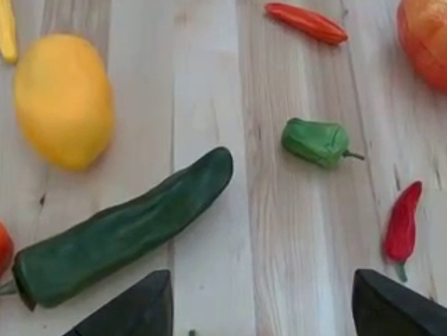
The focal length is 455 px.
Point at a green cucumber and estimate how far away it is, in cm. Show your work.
Location: (120, 233)
Edges: (8, 294), (231, 177)
Apparent size = sqrt((231 - 8)^2 + (294 - 177)^2) = 252 px
Physical size ≈ 13.3 cm
Distance from the camera = focal length * physical size / apparent size = 455 * 13.3 / 252 = 24.0 cm
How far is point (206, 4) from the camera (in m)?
0.319
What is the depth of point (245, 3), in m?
0.321
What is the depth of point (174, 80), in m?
0.296
